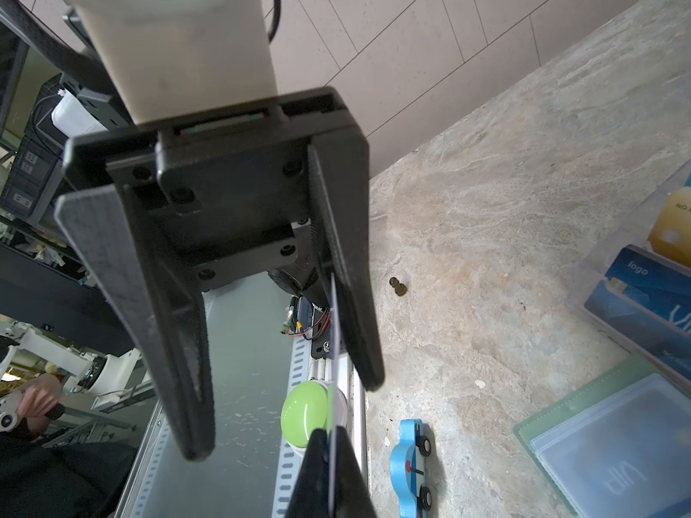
Q: Measure how far the mint-green card holder @ <641, 448> and the surface at <359, 297> are from each other. In centimeters, please. Tell me briefly.
A: My estimate is 24.1 cm.
Q: The surface at <493, 241> further away than the mint-green card holder @ <641, 448>? Reply YES or NO.
A: YES.
Q: I'd like the distance from the camera to the surface at <486, 191>. In centimeters, please. Tell me briefly.
A: Approximately 40.6 cm.
Q: please estimate depth for the surface at <434, 427>
In centimeters, please. Tell me briefly.
A: 28.2 cm.
Q: Measure how far the surface at <486, 191> and the surface at <337, 180> are from each other. In centimeters, please. Tell me briefly.
A: Straight line: 36.6 cm.
Q: Identify whichever of the surface at <359, 297> and the surface at <581, 153> lies farther from the camera. Tell me briefly.
A: The surface at <581, 153> is more distant.
Q: How far off is the surface at <376, 53> from the surface at <434, 427> (centimeters)? Tell me briefly.
A: Roughly 54.0 cm in a straight line.
